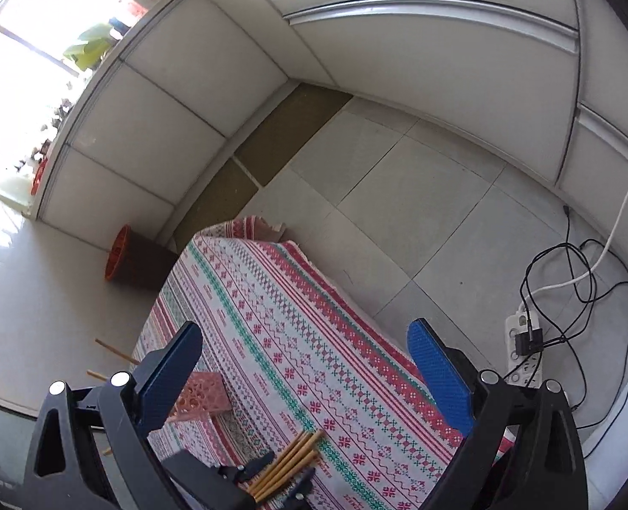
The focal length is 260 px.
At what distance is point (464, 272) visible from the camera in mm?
453

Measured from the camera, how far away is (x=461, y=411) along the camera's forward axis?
6.0 centimetres

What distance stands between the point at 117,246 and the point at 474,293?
51.53 inches

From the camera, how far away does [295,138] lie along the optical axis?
89.0cm

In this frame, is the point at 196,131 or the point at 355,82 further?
the point at 196,131

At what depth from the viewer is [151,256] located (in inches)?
36.48

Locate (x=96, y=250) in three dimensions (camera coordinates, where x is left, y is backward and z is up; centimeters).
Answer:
(102.5, -91.7, 1.8)

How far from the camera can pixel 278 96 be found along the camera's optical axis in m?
1.008

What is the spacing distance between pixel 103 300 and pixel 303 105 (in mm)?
1134

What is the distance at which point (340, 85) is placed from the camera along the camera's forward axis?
715 millimetres

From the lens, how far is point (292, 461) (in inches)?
9.77

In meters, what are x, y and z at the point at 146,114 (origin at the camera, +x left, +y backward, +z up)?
(0.641, -0.747, 0.542)

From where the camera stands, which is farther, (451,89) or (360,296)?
(360,296)

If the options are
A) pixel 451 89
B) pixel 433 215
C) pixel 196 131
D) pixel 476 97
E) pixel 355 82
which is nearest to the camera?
pixel 476 97

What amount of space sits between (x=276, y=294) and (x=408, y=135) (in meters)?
0.565

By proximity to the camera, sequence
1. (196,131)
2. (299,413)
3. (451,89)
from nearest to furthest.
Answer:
1. (299,413)
2. (451,89)
3. (196,131)

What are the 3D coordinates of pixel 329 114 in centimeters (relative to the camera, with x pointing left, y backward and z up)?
(-5.8, -84.0, 50.4)

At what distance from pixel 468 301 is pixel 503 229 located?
168mm

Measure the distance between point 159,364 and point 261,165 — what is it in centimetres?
96.1

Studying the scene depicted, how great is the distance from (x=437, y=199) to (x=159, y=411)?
1.967 ft

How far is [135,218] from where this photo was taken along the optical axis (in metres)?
0.987

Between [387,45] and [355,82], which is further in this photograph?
[355,82]

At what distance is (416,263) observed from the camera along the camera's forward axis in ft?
1.698
